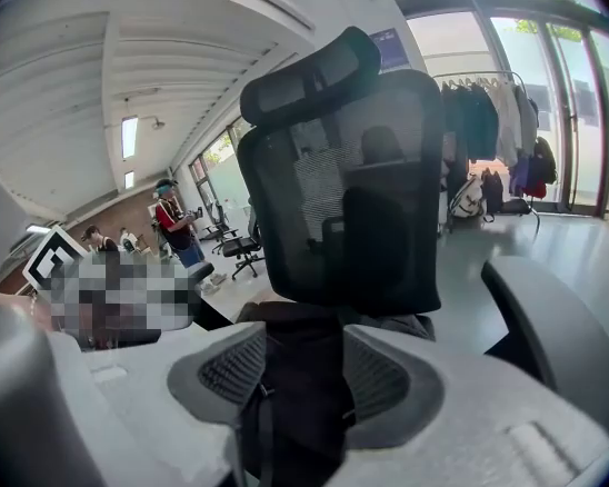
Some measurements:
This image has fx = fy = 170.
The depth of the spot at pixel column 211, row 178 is 378 centimetres.
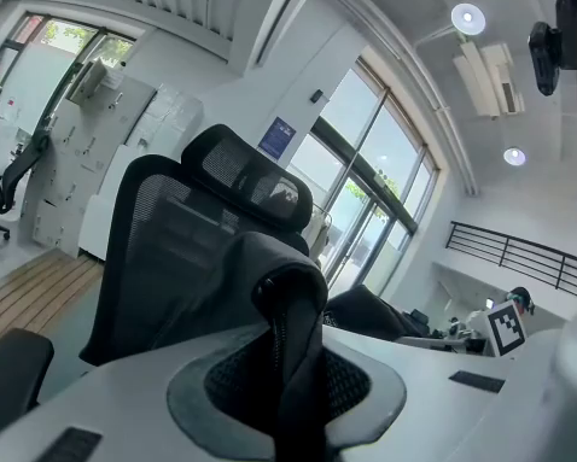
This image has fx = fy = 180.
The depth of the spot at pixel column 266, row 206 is 49 centimetres.
